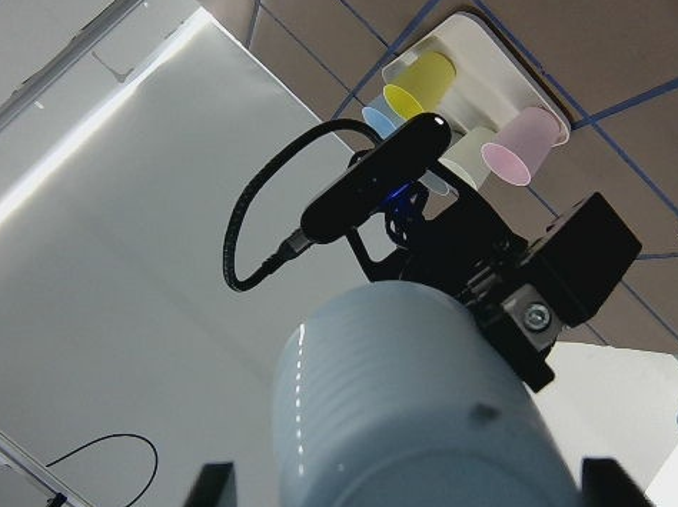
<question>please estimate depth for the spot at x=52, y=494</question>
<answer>130.1 cm or so.</answer>
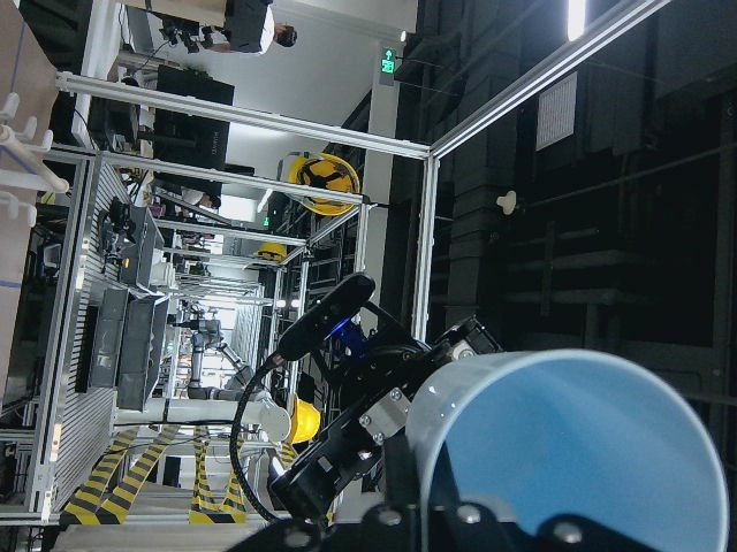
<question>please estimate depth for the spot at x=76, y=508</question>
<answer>162.1 cm or so.</answer>
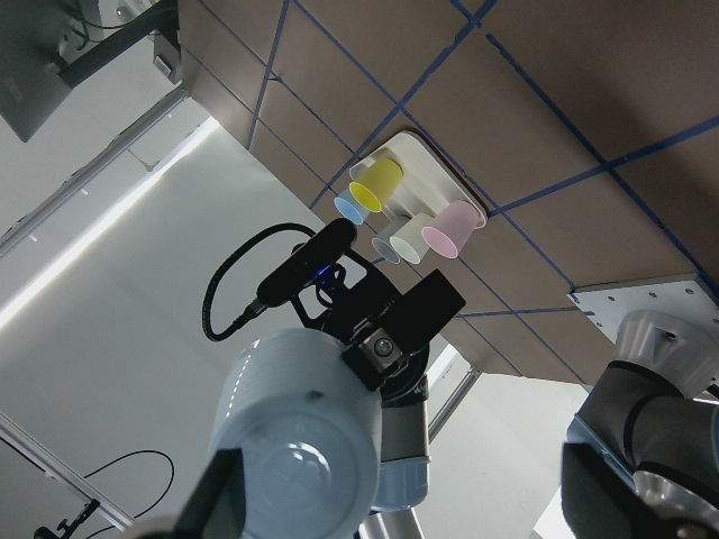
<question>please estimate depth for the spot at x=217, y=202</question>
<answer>253.3 cm or so.</answer>
